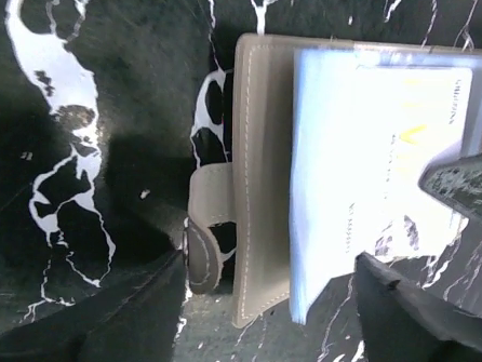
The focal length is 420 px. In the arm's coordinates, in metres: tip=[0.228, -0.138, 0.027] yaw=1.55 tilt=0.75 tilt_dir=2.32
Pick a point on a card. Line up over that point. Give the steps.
Card: at (379, 159)
Where the gripper would land: (245, 244)
Error right in the picture ~ 0.062 m
Error up in the picture ~ 0.026 m
Picture right, in the arm's axes = (cos(yaw), sin(yaw)) = (cos(1.55), sin(1.55)) = (0.021, 1.000)
Picture up, in the arm's axes = (-sin(yaw), cos(yaw)) = (-1.000, 0.021)
Move = error right * picture right + error up * picture up = 0.062 * (0.021, 1.000) + 0.026 * (-1.000, 0.021) = (-0.025, 0.063) m
Goal = tip + move = (0.228, -0.138) + (-0.025, 0.063) = (0.203, -0.075) m
Distance to move = sqrt((-0.025)**2 + 0.063**2) = 0.068 m
Lined up before moving (within 0.02 m)? 0.068 >= 0.02, so no
